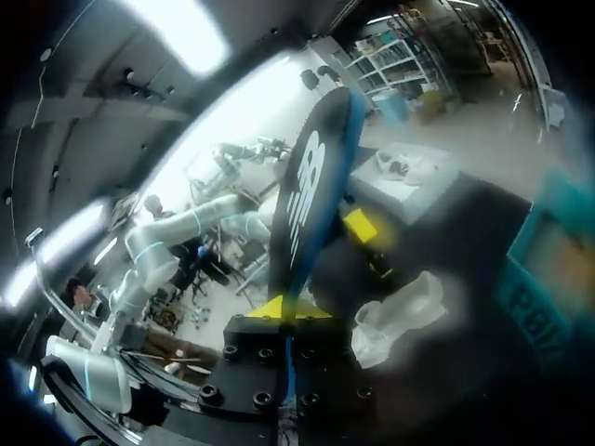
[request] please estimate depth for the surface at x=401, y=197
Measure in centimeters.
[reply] 65.0cm
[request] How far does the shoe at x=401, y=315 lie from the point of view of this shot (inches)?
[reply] 12.0in
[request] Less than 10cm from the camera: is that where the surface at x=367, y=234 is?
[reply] No
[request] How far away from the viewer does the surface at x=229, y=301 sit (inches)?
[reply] 100.7in
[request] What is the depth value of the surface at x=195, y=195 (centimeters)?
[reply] 190.8cm
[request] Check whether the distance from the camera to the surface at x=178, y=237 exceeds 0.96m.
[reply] No
